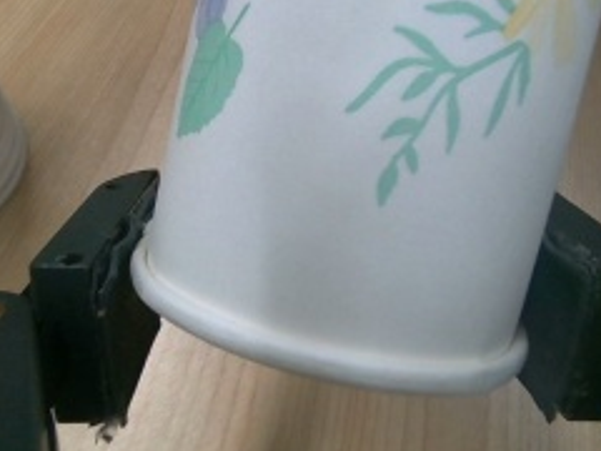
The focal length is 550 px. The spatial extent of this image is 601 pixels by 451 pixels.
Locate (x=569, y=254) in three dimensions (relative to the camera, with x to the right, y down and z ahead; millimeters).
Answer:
(38, 4, 78)

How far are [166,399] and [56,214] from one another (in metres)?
0.076

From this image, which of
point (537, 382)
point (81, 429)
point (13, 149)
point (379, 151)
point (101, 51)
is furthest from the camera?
point (101, 51)

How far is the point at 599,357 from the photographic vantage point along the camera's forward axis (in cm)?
7.7

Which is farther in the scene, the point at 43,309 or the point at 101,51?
the point at 101,51

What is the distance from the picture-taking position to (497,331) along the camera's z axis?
71mm

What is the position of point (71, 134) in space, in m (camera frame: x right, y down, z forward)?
(-0.086, -0.034, 0.201)

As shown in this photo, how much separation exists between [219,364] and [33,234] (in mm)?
78

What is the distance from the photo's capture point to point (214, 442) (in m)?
0.149

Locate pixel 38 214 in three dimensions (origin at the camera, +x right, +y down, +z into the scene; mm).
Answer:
(-90, -4, 184)

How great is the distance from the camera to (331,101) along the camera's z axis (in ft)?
0.200

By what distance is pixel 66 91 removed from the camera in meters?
0.211

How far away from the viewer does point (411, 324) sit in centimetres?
6.6

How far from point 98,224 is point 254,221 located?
0.097 ft

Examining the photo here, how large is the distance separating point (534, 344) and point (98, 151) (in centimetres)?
16.4

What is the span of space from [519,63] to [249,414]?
122 mm

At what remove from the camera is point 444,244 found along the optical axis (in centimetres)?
6.5

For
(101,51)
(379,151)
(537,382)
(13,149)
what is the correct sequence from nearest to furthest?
(379,151), (537,382), (13,149), (101,51)

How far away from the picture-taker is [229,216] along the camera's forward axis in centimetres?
6.7

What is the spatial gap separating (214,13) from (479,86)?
3.3 cm

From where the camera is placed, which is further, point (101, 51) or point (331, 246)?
point (101, 51)

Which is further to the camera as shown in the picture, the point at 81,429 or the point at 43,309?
the point at 81,429

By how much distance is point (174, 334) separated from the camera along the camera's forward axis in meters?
0.164
